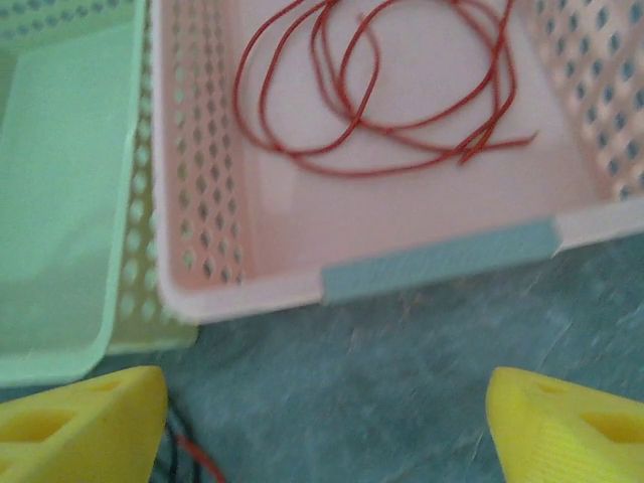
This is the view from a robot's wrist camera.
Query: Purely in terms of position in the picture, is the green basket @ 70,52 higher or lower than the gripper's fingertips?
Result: higher
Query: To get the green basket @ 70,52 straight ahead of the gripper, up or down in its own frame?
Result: up
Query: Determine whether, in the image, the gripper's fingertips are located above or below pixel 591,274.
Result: below
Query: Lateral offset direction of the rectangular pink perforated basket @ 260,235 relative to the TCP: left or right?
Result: left
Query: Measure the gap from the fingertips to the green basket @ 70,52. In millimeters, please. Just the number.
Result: 380
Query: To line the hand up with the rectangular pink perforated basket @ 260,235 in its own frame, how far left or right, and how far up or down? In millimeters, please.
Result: left 41; down 31
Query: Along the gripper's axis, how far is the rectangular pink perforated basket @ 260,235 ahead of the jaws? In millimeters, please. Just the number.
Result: 148
